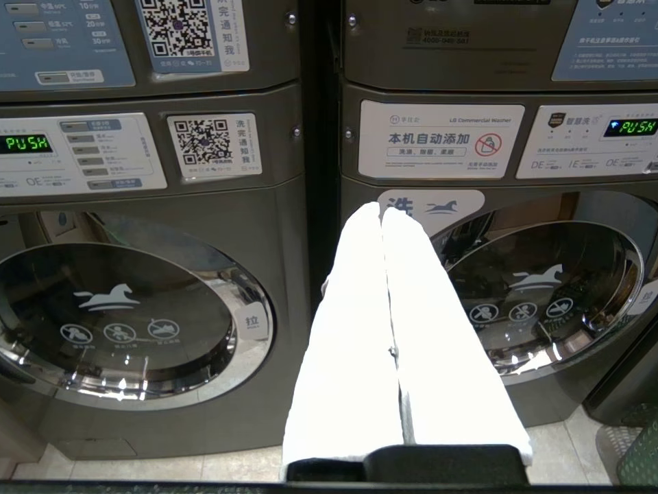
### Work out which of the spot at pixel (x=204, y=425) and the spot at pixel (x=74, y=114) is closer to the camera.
spot at pixel (x=74, y=114)

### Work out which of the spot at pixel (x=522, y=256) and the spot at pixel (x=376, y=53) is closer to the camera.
spot at pixel (x=376, y=53)

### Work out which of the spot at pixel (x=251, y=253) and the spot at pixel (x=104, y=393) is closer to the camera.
spot at pixel (x=251, y=253)

